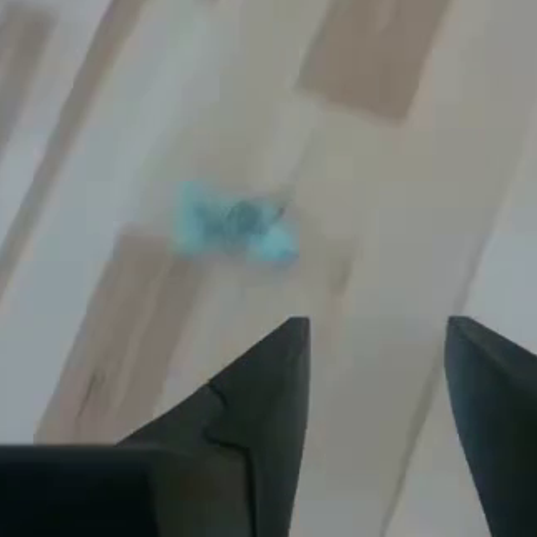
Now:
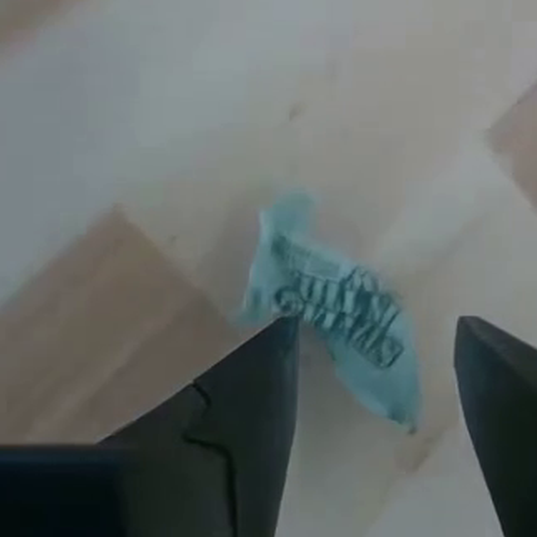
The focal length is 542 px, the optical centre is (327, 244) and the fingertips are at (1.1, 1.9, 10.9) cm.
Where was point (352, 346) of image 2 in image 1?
[250, 233]
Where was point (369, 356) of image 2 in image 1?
[258, 231]
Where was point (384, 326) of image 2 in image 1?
[260, 217]
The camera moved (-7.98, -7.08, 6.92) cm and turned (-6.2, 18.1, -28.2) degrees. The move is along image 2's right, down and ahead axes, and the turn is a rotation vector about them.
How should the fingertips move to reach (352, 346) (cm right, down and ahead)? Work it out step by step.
Same point in image 1: (250, 233)
Lens distortion: small
Corrected for the turn = (250, 233) rotated by (6.2, -18.1, 28.2) degrees = (98, 88)
Disparity in y = 88 − 346 = -258 px
Pixels from centre = 88 − 244 = -156 px
Depth = (focal length × move down − pixels from centre × move ahead) ÷ disparity = (542 × (-7.08) − (-156) × 6.92) ÷ (-258) = (-3837.36 − (-1079.52)) ÷ (-258) = -2757.84 ÷ (-258) = 10.7 cm
Right of the camera = (x − centre x) × depth ÷ focal length = (352 − 327) × 10.7 ÷ 542 = 0.5 cm
Down from the camera = (y − centre y) × depth ÷ focal length = (346 − 244) × 10.7 ÷ 542 = 2.0 cm
From the fingertips = (right, down, depth) − fingertips = (0.5, 2.0, 10.7) − (1.1, 1.9, 10.9) = (-0.6, 0.1, -0.2) cm
Between the fingers? yes
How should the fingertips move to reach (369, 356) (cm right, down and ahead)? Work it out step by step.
Same point in image 1: (258, 231)
Lens distortion: small
Corrected for the turn = (258, 231) rotated by (6.2, -18.1, 28.2) degrees = (107, 91)
Disparity in y = 91 − 356 = -265 px
Pixels from centre = 91 − 244 = -153 px
Depth = (focal length × move down − pixels from centre × move ahead) ÷ disparity = (542 × (-7.08) − (-153) × 6.92) ÷ (-265) = (-3837.36 − (-1058.76)) ÷ (-265) = -2778.6 ÷ (-265) = 10.5 cm
Right of the camera = (x − centre x) × depth ÷ focal length = (369 − 327) × 10.5 ÷ 542 = 0.8 cm
Down from the camera = (y − centre y) × depth ÷ focal length = (356 − 244) × 10.5 ÷ 542 = 2.2 cm
From the fingertips = (right, down, depth) − fingertips = (0.8, 2.2, 10.5) − (1.1, 1.9, 10.9) = (-0.3, 0.3, -0.4) cm
Between the fingers? yes
